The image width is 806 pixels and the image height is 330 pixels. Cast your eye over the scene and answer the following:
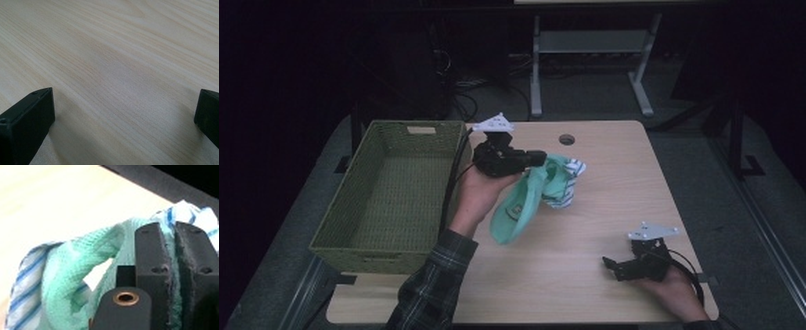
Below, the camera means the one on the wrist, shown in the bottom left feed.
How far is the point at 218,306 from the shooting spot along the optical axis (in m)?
0.072

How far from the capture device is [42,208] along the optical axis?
1.488ft

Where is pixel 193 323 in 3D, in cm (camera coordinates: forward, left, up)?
(7.9, -2.2, -1.9)

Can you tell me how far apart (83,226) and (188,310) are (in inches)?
14.55

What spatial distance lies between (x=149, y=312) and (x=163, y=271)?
0.049 ft

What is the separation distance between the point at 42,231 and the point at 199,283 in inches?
14.38

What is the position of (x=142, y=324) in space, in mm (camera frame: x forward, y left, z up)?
(63, -7, -15)

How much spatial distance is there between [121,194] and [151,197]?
5.1cm

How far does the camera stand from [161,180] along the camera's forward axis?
165.1cm

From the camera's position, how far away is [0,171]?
0.498 meters

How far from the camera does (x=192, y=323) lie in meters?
0.079

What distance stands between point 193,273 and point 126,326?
0.024 metres

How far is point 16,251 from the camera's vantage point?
0.392 meters

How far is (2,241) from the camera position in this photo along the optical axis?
0.401m

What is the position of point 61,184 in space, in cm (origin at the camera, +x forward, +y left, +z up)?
(49.9, 7.6, 10.0)

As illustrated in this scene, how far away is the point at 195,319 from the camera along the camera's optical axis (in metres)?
0.079

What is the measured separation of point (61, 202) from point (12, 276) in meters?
0.146

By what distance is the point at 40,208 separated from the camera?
0.453m
